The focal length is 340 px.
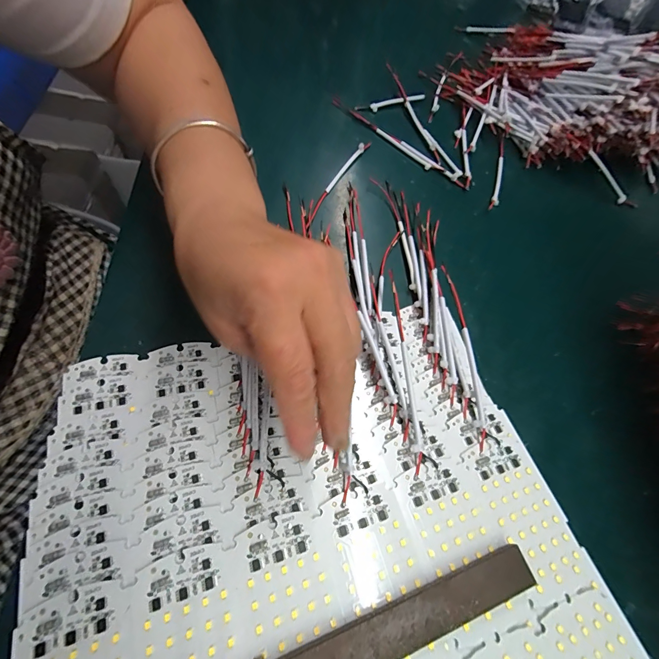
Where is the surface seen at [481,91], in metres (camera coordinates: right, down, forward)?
(0.193, -0.301, 0.431)

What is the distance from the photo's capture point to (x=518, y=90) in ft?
1.378

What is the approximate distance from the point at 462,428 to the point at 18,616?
26.5cm

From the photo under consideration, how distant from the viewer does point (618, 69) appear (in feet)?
1.224

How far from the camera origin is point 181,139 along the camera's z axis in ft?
0.660

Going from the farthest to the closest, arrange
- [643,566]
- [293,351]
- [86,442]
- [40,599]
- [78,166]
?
[78,166], [643,566], [86,442], [40,599], [293,351]

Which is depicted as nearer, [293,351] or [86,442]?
[293,351]

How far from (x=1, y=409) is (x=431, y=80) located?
560mm

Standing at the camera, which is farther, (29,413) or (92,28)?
(29,413)

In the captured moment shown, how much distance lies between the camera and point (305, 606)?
178 millimetres

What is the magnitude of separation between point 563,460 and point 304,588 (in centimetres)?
21.5

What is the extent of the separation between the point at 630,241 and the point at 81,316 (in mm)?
591

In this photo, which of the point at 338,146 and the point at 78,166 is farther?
the point at 78,166

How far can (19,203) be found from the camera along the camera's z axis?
22.5 cm

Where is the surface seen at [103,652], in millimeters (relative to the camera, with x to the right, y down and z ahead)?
(-107, 153, 160)

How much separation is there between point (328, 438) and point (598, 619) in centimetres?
18.7

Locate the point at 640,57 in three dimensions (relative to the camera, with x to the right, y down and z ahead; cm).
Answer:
(33.3, -29.2, 36.5)

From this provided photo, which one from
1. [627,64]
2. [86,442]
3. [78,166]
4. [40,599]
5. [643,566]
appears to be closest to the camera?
[40,599]

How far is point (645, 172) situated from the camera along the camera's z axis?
0.418 metres

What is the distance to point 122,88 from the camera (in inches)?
9.76

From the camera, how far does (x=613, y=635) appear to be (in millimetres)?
188

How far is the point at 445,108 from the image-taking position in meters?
0.429
